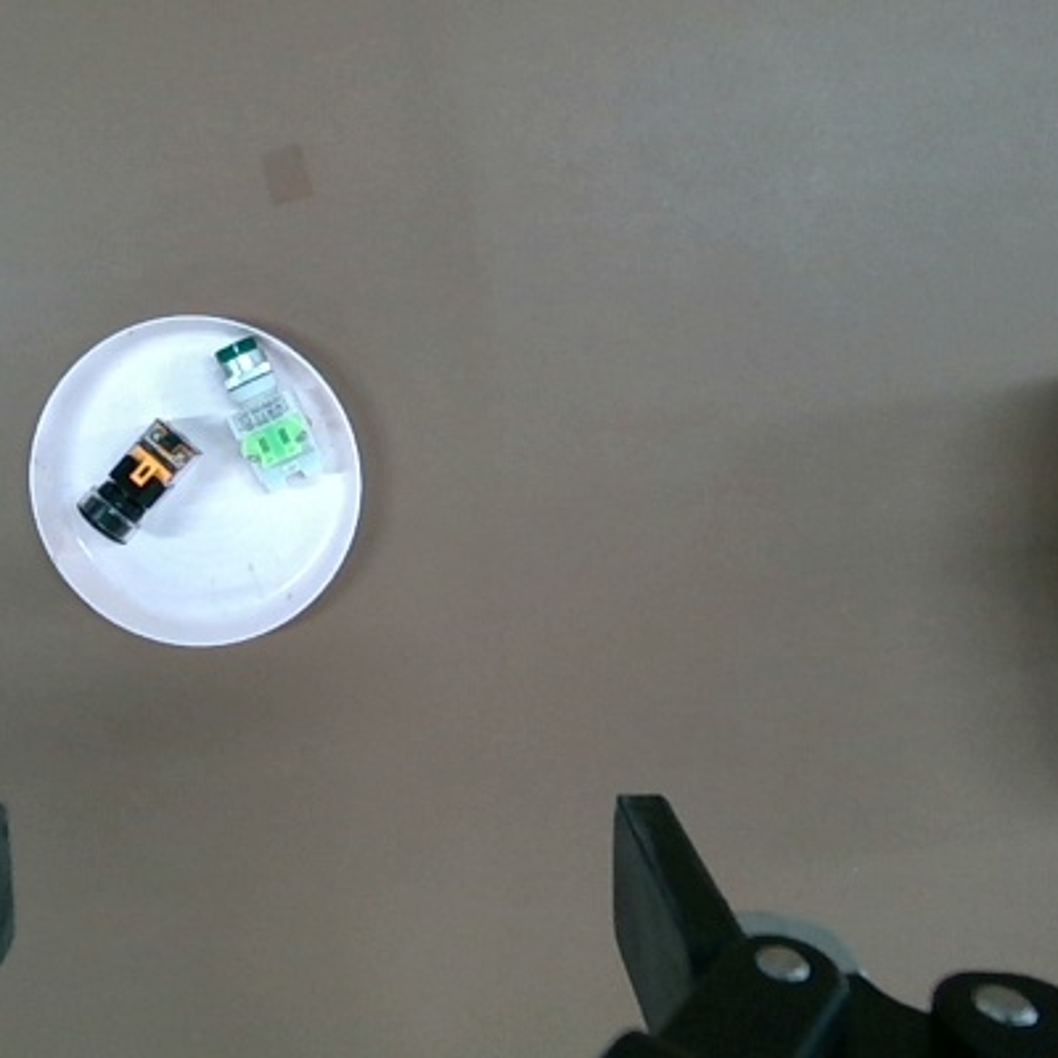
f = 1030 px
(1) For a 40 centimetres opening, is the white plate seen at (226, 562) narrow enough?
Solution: Yep.
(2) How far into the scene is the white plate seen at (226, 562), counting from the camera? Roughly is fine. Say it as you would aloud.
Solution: Fifty-nine centimetres.
